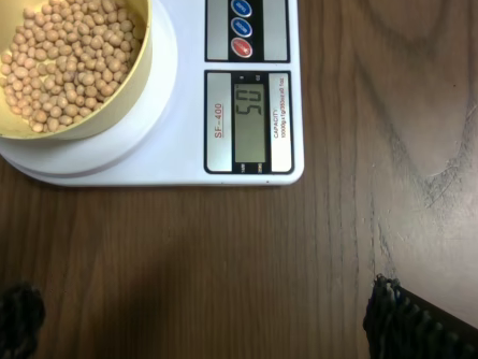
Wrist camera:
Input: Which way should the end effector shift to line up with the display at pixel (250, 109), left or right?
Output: right
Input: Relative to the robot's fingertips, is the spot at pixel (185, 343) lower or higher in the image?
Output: lower
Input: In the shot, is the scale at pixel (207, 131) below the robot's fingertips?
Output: no
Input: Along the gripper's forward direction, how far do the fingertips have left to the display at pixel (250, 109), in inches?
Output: 5.7in
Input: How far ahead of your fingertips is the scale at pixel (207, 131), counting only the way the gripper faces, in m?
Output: 0.136m
